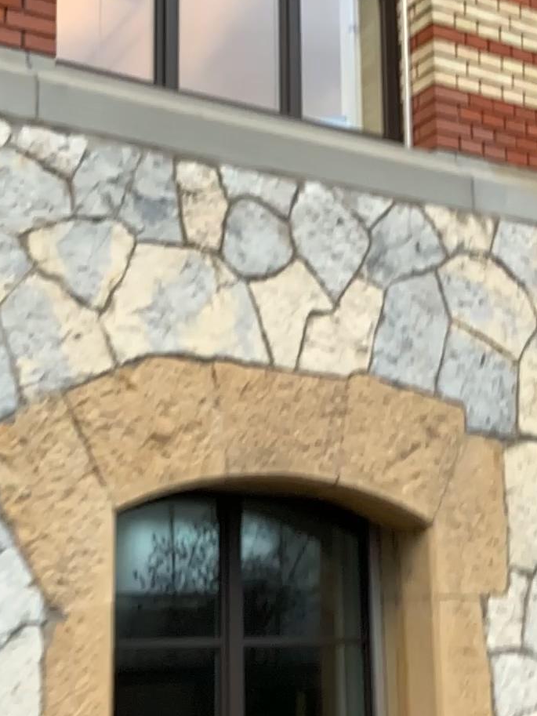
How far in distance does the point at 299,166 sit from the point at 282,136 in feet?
0.43

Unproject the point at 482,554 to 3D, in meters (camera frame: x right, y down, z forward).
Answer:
(0.83, 0.76, 4.87)

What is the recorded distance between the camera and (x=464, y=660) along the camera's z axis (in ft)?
15.5

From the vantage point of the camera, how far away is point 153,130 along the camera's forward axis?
15.0 ft

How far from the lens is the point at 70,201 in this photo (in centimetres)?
432

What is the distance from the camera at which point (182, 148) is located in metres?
4.60

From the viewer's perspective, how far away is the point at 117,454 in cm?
420

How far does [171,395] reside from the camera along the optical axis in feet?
14.2

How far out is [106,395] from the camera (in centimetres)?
421

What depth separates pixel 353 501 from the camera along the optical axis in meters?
4.74

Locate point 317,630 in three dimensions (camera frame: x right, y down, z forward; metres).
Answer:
(0.19, 1.07, 4.95)

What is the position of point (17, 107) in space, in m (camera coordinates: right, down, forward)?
(-0.86, -0.86, 4.31)

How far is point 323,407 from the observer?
4640 millimetres
